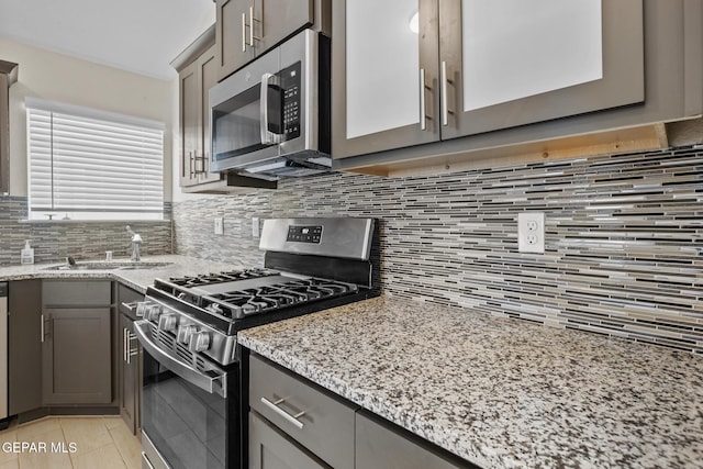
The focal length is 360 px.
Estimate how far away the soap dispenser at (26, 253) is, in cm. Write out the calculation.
Endpoints: (27, 239), (27, 264)
Physical size ≈ 17.6 cm
Size in the image = 264 − 239 = 25 px
Distance = focal length × physical size ÷ size in the image = 360 × 17.6 ÷ 25 = 253.4 cm
